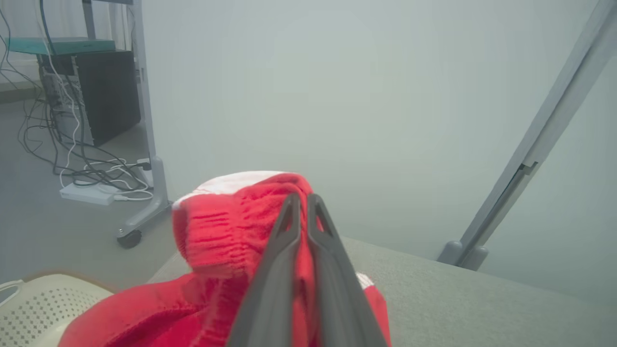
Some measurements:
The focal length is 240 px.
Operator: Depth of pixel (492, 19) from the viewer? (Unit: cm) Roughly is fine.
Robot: 43
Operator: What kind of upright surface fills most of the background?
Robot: A plain pale panel or board
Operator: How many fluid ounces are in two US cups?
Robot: 16 fluid ounces
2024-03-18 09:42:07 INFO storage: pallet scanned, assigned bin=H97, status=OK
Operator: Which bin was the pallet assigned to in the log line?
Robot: H97
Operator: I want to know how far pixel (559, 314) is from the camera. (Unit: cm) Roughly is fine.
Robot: 31
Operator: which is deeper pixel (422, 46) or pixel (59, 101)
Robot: pixel (59, 101)
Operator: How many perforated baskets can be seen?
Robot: One
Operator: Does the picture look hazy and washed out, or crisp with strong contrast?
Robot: Hazy and washed out
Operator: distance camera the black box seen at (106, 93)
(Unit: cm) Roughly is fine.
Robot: 125
